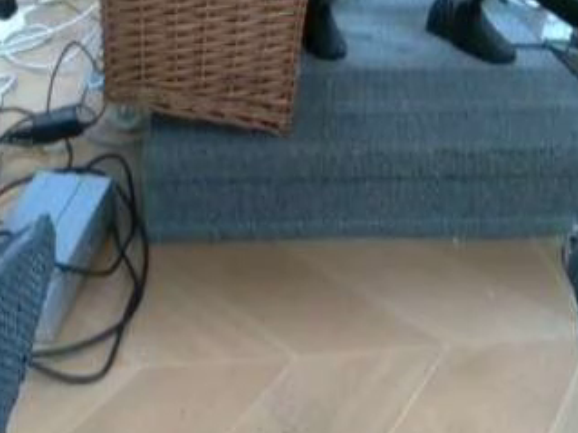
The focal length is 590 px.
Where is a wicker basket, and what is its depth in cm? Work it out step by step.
Pixel: (203, 35)
Opposite edges: (103, 25), (298, 55)
Size in the image = sqrt((298 - 103)^2 + (55 - 25)^2) = 197 px
Actual size: about 28.5 cm
Distance from the camera = focal length * actual size / size in the image = 590 * 28.5 / 197 = 85.4 cm
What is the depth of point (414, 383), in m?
0.717
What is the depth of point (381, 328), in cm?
78.4
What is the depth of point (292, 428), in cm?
67.1
